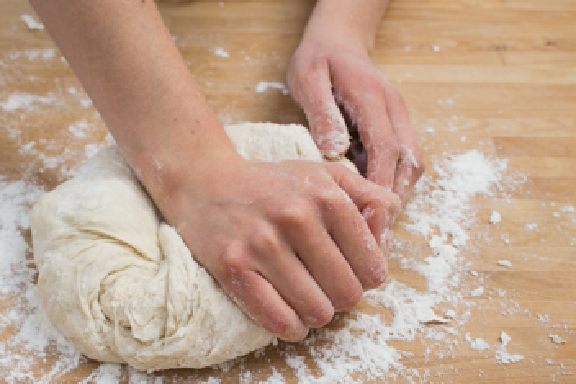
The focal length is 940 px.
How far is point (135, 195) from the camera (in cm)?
70.9
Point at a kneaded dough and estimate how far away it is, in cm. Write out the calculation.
Location: (143, 263)
Edge pixels: (58, 325), (313, 142)
Size in the image = √((313 − 58)² + (325 − 142)²) = 314 px
Actual size ≈ 22.5 cm
Depth = focal length × actual size / size in the image = 940 × 22.5 / 314 = 67.4 cm
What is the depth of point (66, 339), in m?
0.687
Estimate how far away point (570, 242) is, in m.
0.745
